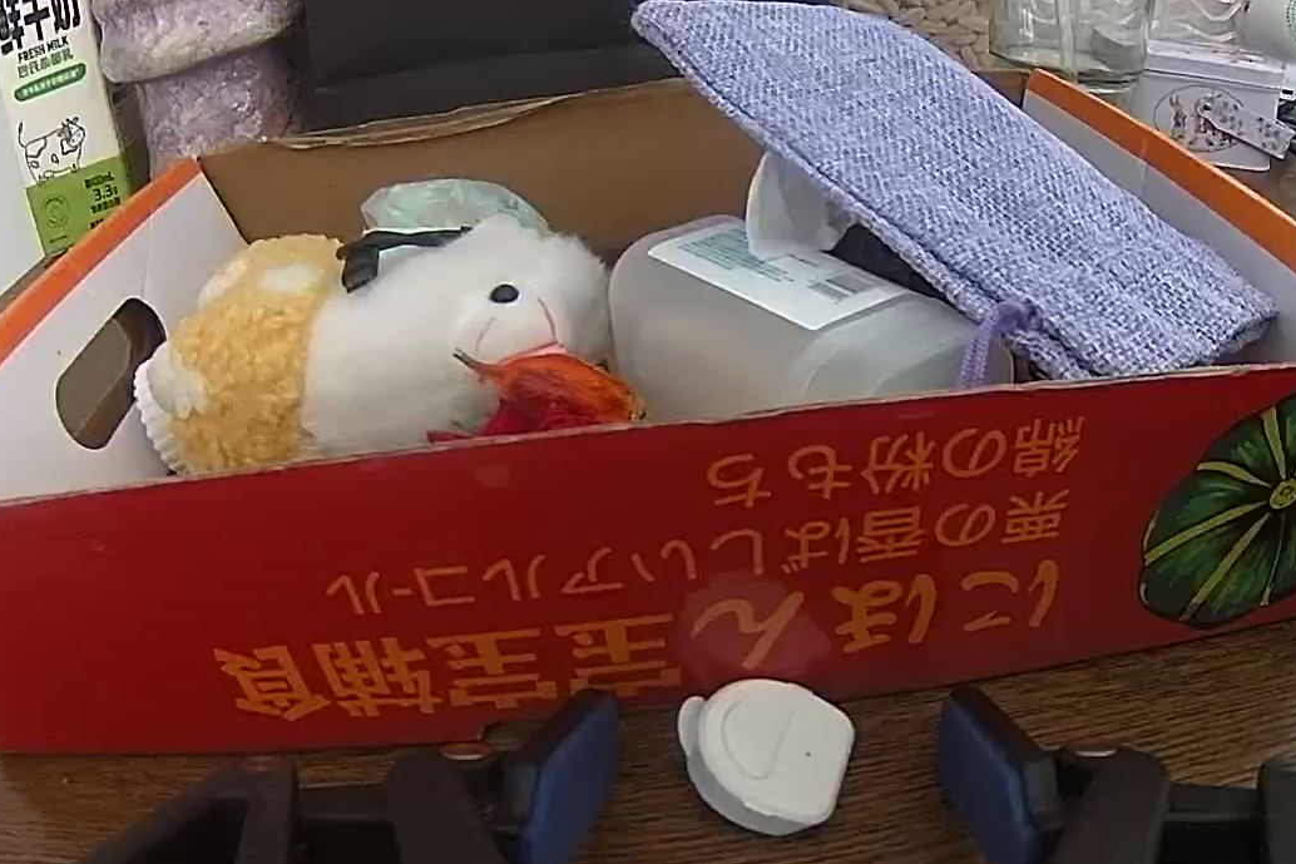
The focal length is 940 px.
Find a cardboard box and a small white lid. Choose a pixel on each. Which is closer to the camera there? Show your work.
Cardboard box: at (82, 597), depth ~ 13.1 cm
Small white lid: at (763, 749), depth ~ 15.6 cm
Compare the depths: 13.1 < 15.6
Answer: cardboard box
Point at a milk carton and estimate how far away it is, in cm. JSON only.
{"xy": [74, 132], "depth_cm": 41.4}
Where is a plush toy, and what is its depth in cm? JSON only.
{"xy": [311, 347], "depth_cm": 19.9}
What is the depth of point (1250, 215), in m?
0.212
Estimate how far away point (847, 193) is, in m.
0.172
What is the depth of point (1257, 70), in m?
0.445
